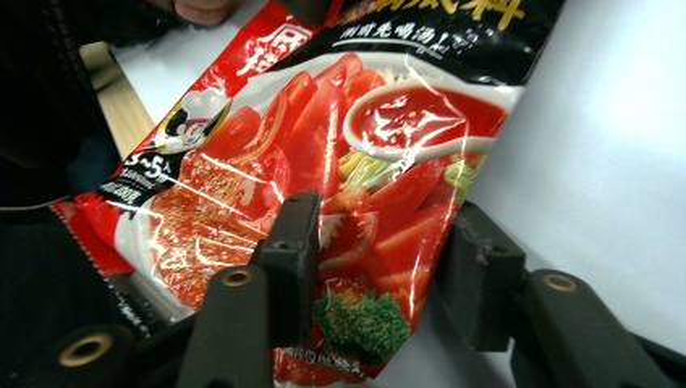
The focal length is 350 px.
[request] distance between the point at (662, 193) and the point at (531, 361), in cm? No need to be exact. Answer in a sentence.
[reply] I get 8 cm.
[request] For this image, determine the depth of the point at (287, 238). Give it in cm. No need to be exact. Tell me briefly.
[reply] Roughly 7 cm.
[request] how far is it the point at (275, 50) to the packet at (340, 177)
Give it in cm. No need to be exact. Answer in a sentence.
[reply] That's roughly 10 cm.
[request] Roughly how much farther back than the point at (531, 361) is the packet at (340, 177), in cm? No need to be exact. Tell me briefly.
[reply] 3 cm.
